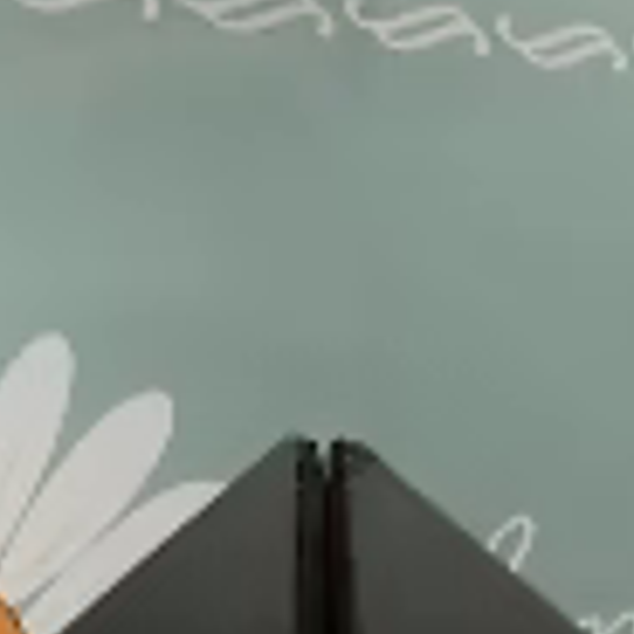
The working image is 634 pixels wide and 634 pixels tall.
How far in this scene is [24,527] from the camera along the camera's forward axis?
269 millimetres

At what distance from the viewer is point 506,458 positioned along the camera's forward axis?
1.047 ft

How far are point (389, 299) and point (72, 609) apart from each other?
7.9 cm

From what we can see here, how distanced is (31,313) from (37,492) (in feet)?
0.095

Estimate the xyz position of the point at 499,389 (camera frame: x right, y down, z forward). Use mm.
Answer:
(35, 14, 317)

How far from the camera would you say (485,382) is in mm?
315

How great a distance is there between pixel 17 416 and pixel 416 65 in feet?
0.320

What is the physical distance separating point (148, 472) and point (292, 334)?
3.6 cm

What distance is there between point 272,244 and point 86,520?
57mm

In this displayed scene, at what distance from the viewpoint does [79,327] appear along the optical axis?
0.890 ft

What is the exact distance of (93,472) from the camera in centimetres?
27.4

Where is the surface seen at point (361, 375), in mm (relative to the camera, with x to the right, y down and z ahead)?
(8, 11, 300)

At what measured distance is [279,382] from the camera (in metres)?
0.292

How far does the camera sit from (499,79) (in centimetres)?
31.2

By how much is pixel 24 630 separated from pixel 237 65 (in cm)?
10.0

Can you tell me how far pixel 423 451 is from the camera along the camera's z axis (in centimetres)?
30.9

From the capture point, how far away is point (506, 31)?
312mm

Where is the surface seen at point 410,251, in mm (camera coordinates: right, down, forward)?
(17, -12, 304)
